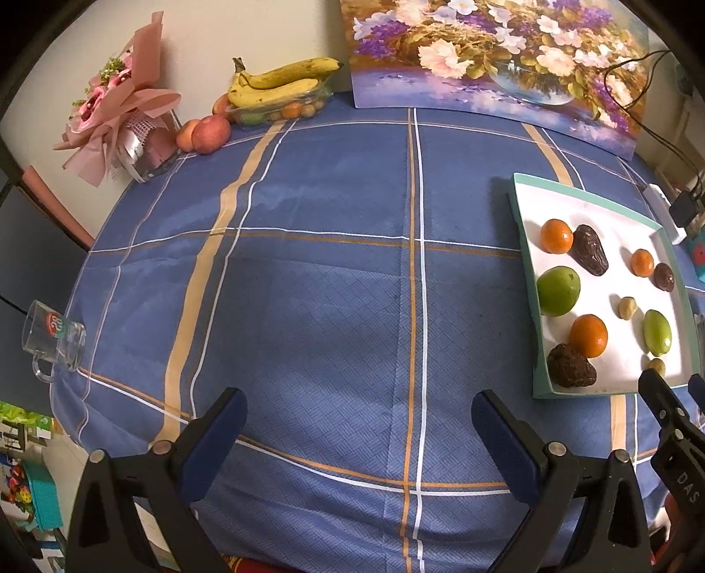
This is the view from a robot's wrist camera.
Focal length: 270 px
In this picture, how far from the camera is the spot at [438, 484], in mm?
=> 159 mm
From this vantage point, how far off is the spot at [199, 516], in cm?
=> 15.7 cm
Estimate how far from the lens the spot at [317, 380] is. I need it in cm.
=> 20.4 cm
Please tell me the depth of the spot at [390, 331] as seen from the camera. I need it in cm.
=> 21.3 cm
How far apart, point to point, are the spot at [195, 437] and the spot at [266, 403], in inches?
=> 5.5 in
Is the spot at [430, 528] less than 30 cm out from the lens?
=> Yep
